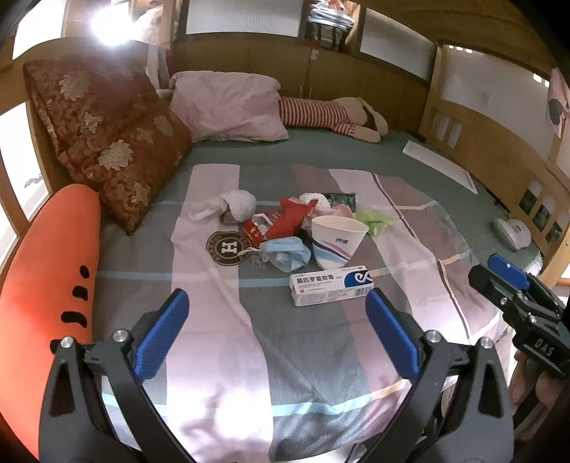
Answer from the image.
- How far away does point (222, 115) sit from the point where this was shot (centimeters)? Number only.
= 72.1
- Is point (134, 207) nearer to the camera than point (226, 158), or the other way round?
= point (134, 207)
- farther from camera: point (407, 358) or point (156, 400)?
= point (156, 400)
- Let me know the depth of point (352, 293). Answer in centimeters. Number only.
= 32.0
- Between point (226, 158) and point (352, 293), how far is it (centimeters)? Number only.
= 53.4
